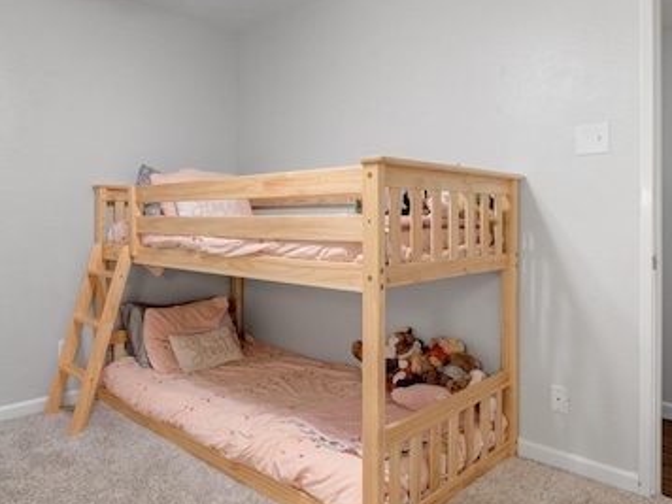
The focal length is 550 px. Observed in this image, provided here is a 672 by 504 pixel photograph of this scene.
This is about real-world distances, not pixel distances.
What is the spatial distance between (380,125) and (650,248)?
1354 mm

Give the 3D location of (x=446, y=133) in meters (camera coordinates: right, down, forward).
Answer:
(0.51, -0.57, 2.66)

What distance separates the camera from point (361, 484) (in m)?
1.78

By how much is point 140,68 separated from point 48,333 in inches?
61.8

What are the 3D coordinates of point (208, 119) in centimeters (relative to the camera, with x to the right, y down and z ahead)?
(-84, -86, 349)

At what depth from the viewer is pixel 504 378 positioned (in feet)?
7.95

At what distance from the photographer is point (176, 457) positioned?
2310mm

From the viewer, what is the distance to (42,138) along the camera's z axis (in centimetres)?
270

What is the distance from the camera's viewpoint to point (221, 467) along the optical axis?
7.25 feet

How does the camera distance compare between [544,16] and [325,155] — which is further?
[325,155]

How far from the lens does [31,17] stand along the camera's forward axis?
103 inches

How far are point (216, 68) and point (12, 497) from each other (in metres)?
2.65

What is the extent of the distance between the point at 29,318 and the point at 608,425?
2.67 metres

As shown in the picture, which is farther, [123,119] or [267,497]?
[123,119]

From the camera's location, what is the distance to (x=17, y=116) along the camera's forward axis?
8.54 ft

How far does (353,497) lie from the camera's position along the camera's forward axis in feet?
5.82

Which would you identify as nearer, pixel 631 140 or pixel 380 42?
pixel 631 140

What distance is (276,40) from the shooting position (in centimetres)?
338

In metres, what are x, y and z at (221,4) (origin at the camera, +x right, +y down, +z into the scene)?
(-0.67, -1.45, 3.11)

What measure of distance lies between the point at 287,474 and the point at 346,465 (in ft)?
0.76

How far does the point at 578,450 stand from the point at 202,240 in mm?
1748
